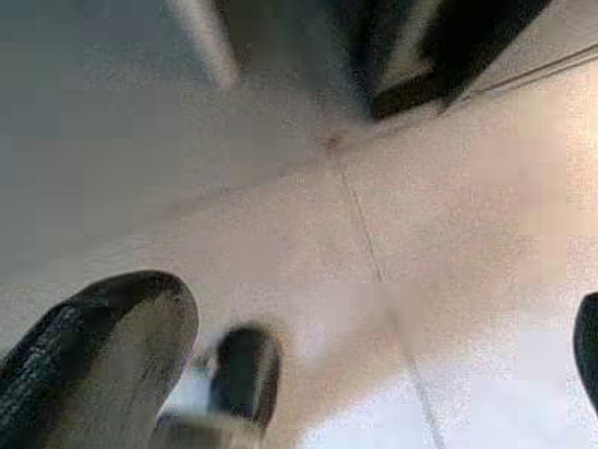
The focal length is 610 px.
Operator: In this picture, how far from the camera is pixel <497, 253>, in centimeters?
Robot: 60.0
Operator: Find the distance between pixel <430, 378> and the camera. [centimeters]
Robot: 59.8
Operator: between pixel <155, 342> and pixel <594, 109> which is further from camera
Robot: pixel <594, 109>
Operator: Guess how far pixel <167, 384> is from the lens. [centimeters]
Robot: 9.8
Operator: Find the depth of pixel <311, 428>. [centimeters]
Robot: 60.6
Operator: How far are pixel <497, 253> and pixel <430, 160> from each other, in centimeters?
Robot: 11.5
Operator: Compute the depth of pixel <430, 160> in camera coordinates. [centimeters]
Robot: 60.4
